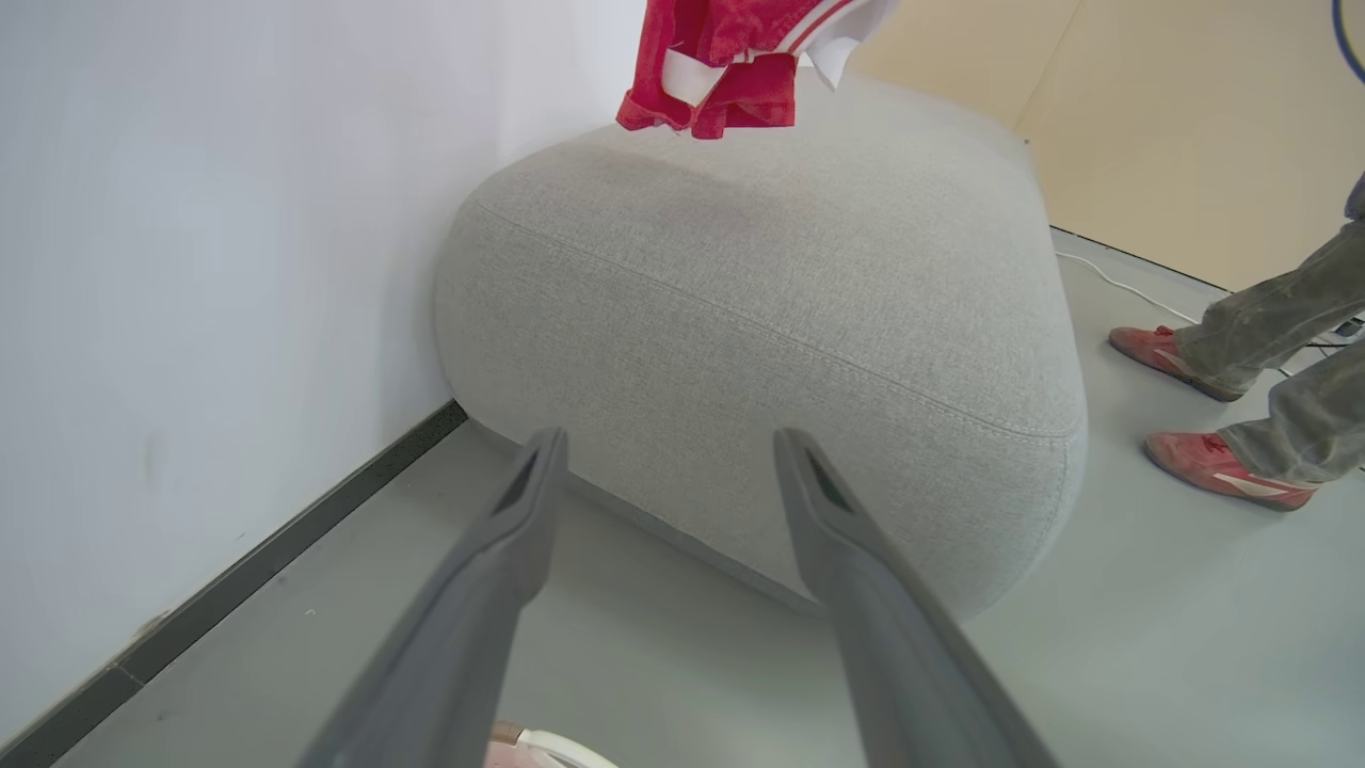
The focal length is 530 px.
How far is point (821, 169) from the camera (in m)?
0.53
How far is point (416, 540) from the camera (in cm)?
56.0
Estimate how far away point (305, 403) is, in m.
0.47
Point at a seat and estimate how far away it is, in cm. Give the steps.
Pixel: (768, 276)
Edges: (511, 165), (1085, 465)
Apparent size = √((1085 − 511)² + (465 − 165)²) = 648 px
Actual size ≈ 51.8 cm
Distance = focal length × actual size ÷ apparent size = 530 × 51.8 ÷ 648 = 42.4 cm
